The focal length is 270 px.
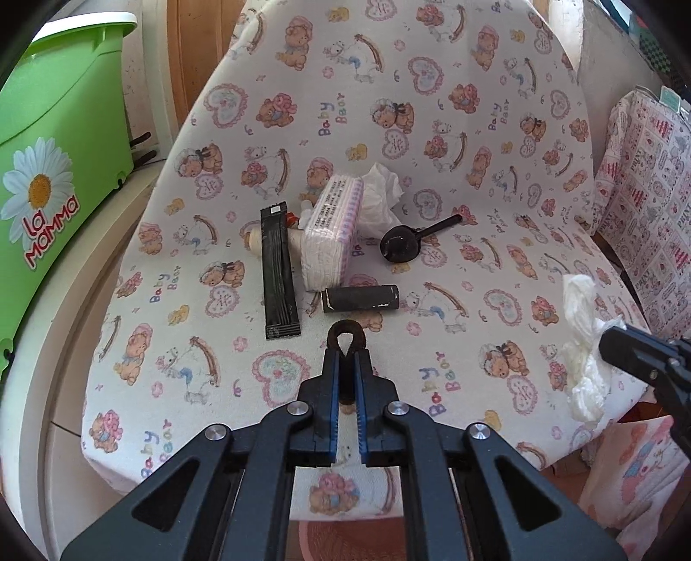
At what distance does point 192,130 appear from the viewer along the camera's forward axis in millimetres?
146

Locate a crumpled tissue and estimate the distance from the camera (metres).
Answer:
(379, 198), 0.206 metres

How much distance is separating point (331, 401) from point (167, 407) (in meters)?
0.11

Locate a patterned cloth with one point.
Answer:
(648, 193)

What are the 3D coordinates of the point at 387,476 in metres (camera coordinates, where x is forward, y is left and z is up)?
(0.104, -0.021, -0.092)

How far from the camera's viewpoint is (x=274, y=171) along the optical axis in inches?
8.34

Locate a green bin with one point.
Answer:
(56, 142)

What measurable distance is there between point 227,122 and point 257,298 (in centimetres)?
13.6

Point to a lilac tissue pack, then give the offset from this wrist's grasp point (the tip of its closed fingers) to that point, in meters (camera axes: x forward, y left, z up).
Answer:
(332, 234), offset (0.012, 0.006, 0.064)

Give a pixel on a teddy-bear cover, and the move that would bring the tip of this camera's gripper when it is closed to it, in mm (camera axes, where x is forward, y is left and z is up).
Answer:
(475, 130), offset (69, -127, 187)

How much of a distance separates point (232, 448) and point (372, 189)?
203 mm

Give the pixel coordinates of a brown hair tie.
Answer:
(346, 325)

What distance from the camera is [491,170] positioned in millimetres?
234

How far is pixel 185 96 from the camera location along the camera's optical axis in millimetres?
374

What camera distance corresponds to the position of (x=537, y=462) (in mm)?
100

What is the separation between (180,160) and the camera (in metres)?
0.15

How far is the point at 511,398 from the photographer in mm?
129

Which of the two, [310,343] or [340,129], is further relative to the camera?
[340,129]

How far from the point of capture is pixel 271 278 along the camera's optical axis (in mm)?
170

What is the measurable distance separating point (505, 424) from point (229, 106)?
27.8cm

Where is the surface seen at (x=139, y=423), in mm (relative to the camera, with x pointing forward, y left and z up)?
(107, 122, -81)

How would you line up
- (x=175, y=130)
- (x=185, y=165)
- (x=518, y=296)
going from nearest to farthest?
(x=185, y=165) < (x=518, y=296) < (x=175, y=130)

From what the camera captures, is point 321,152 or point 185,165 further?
point 321,152
